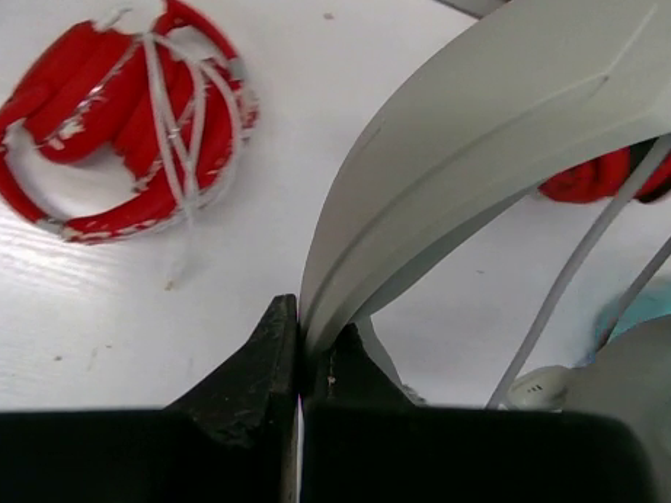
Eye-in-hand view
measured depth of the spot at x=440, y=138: 9.0 cm.
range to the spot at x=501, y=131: 8.3 cm.
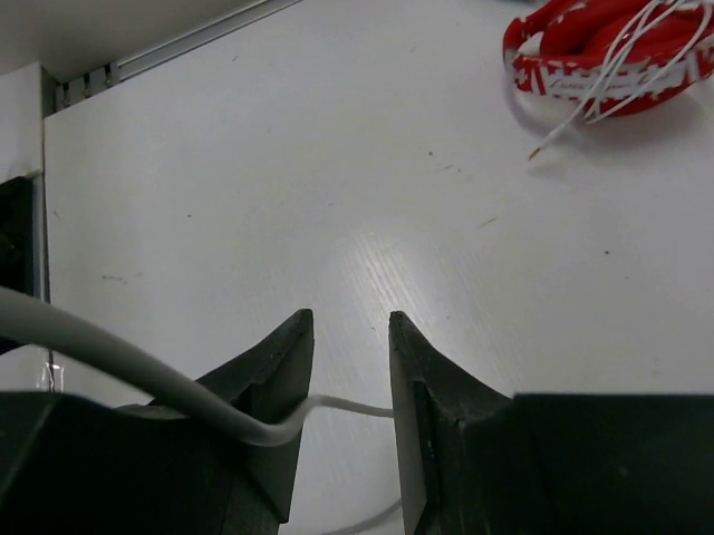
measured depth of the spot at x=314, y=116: 43.1 cm.
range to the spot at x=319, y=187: 39.3 cm.
